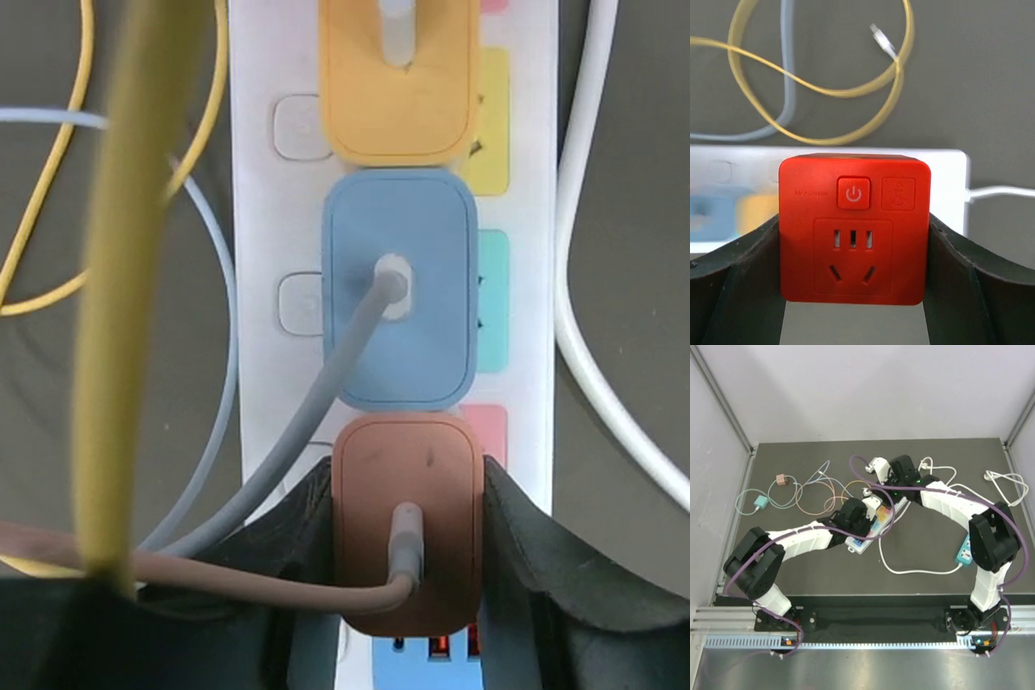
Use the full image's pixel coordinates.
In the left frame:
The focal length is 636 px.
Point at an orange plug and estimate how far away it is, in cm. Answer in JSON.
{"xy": [400, 73], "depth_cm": 10.8}
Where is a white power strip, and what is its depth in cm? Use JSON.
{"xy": [527, 244], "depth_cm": 15.3}
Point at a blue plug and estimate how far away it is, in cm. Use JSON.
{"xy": [397, 309], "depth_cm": 11.0}
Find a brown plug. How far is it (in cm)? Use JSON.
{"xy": [404, 561], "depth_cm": 10.4}
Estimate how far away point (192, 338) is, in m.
0.18
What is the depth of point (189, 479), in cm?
18.8
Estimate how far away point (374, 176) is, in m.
0.11
